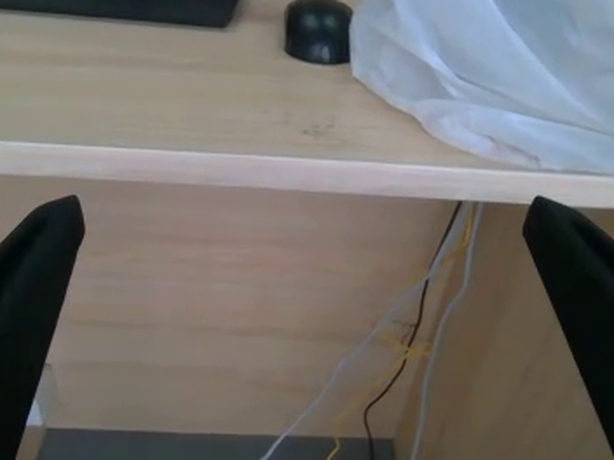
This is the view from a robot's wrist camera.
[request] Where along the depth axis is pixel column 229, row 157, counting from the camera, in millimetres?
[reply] 265 mm
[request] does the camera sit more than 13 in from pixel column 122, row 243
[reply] Yep
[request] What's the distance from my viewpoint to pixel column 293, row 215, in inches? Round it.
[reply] 32 in
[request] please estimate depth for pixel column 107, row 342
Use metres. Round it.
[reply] 0.96 m
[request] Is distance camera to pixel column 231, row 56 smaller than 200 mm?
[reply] Nope
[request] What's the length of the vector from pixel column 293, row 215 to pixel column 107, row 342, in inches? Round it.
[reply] 16 in
